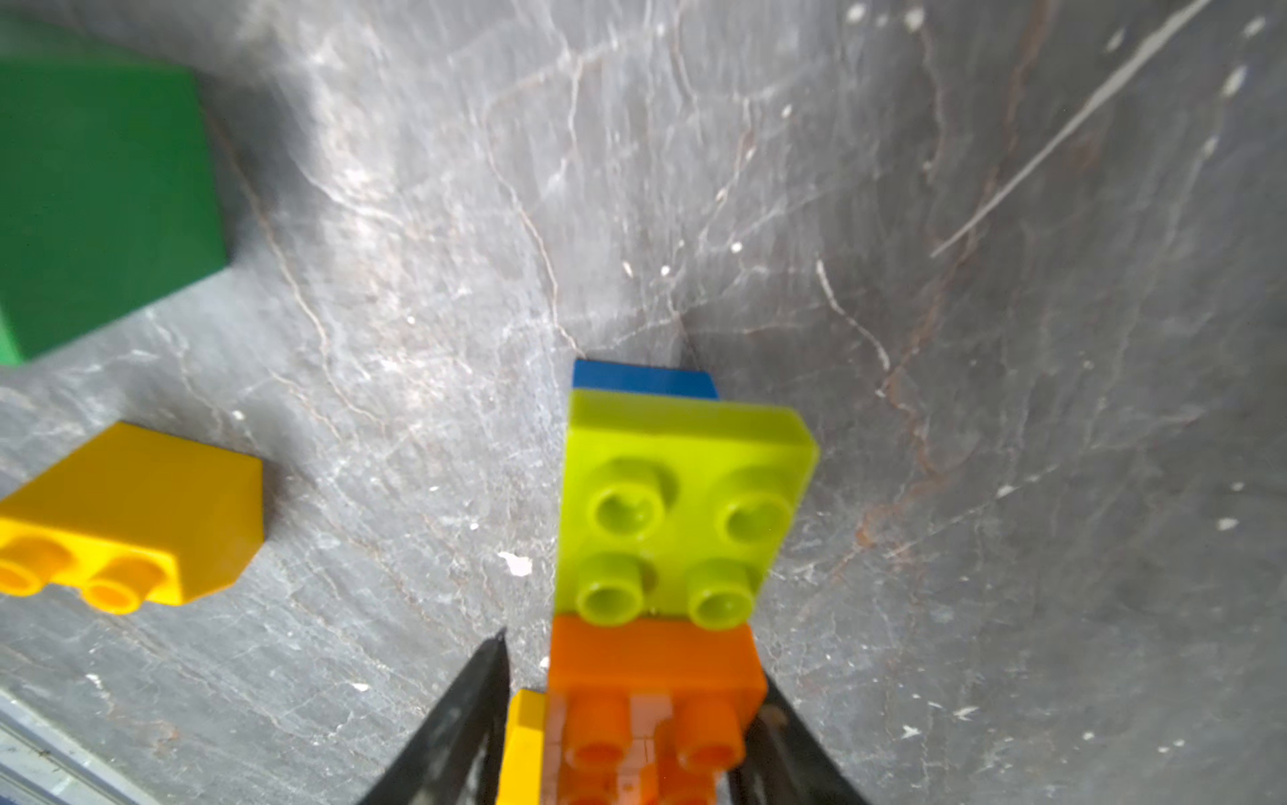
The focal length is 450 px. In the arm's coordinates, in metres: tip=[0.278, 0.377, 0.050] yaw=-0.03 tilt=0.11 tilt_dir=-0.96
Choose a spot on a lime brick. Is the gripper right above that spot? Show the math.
Lime brick: at (109, 205)
Going straight down, the gripper lands at: (614, 521)
Error right in the image ≈ -0.077 m
Error up in the image ≈ 0.081 m
Image right, in the arm's axes = (cos(yaw), sin(yaw)) = (cos(-0.03), sin(-0.03)) = (1.000, -0.030)
Image up, in the arm's axes = (-sin(yaw), cos(yaw)) = (0.030, 1.000)
Move = error right × image right + error up × image up = -0.077 × (1.000, -0.030) + 0.081 × (0.030, 1.000) = (-0.075, 0.083) m
New position = tip + move = (0.278, 0.377) + (-0.075, 0.083) = (0.203, 0.460) m
Length of the move = √((-0.075)² + 0.083²) = 0.112 m
Lined up (within 0.02 m)? 0.112 ≥ 0.02, so no
